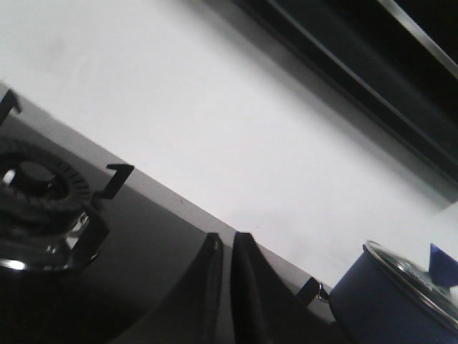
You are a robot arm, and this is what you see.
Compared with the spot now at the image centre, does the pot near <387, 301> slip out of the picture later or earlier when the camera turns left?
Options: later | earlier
earlier
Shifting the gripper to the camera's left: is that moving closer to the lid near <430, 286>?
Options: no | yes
no
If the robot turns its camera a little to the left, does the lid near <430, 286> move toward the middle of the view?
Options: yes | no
no
